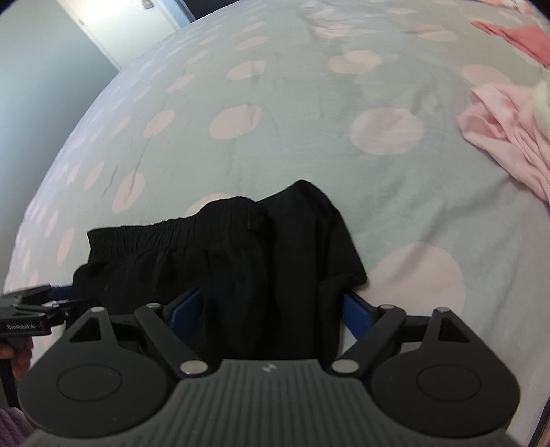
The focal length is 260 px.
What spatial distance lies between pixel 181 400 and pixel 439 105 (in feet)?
0.903

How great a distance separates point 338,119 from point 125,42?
8.149ft

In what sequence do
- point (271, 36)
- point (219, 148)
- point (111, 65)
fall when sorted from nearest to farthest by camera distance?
1. point (219, 148)
2. point (271, 36)
3. point (111, 65)

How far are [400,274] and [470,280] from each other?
1.90 inches

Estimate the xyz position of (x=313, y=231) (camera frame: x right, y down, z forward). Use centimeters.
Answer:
(2.3, 0.0, 14.5)

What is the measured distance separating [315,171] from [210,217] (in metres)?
0.093

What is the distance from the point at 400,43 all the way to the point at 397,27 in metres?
0.074

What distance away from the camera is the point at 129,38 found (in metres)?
1.502

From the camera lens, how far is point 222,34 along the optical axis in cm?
54.5

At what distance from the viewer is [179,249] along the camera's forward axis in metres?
0.178

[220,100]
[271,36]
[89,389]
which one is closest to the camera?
[89,389]

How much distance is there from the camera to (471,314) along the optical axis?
11.3 centimetres

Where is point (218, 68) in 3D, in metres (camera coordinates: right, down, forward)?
(-0.102, -0.301, 0.398)

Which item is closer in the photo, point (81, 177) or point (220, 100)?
point (220, 100)

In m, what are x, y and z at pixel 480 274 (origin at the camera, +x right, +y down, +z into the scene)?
(0.130, 0.028, 0.119)

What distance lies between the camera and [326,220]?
5.93 inches

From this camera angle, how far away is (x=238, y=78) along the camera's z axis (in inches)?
13.42

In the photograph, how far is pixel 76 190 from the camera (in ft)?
1.402

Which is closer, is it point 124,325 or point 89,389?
point 89,389

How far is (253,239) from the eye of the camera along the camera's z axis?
0.154m

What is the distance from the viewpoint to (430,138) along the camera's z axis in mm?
175

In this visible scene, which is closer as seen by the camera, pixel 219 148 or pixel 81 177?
pixel 219 148

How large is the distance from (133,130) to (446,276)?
1.727 feet
